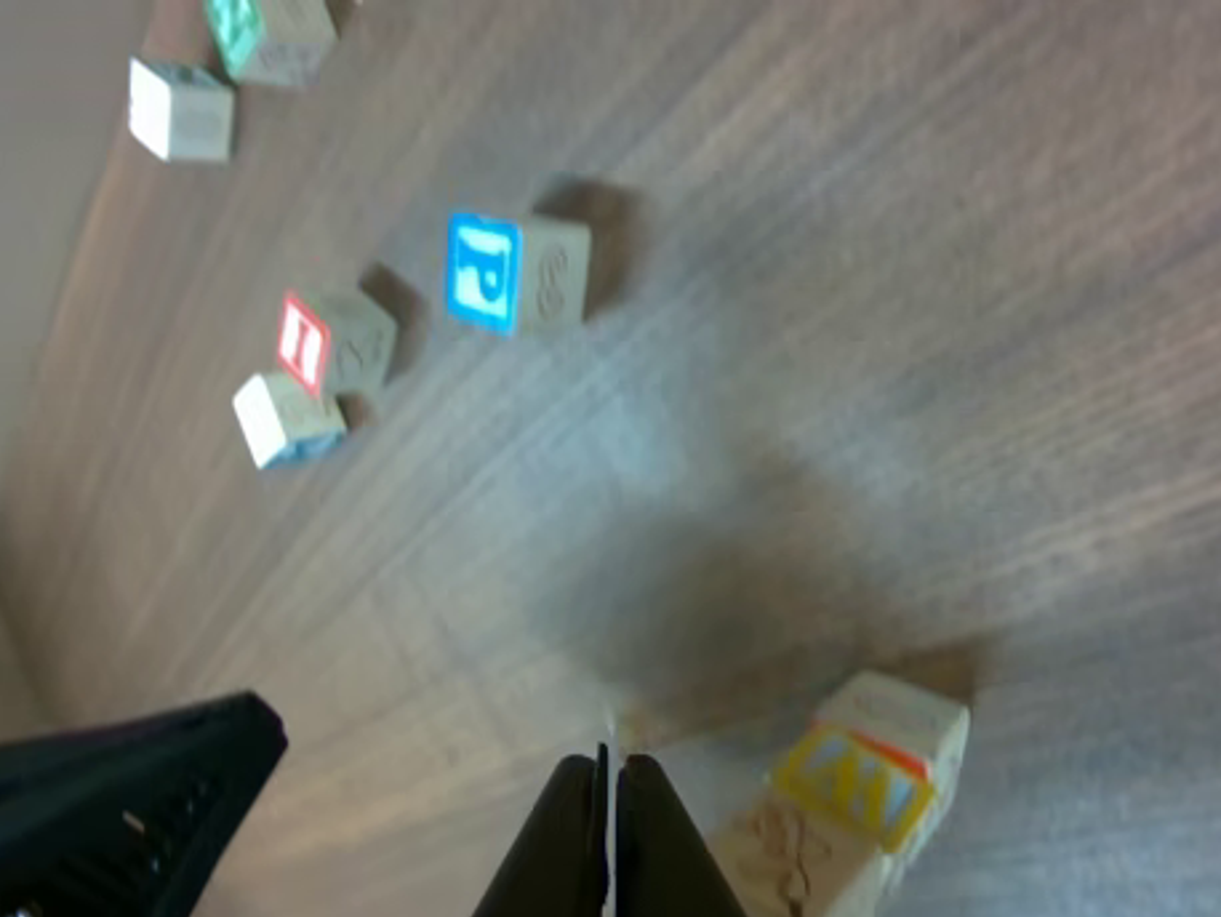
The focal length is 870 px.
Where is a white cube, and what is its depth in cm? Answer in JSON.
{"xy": [177, 102], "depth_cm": 35.1}
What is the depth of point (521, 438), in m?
0.297
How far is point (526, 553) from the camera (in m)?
0.308
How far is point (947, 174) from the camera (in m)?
0.190
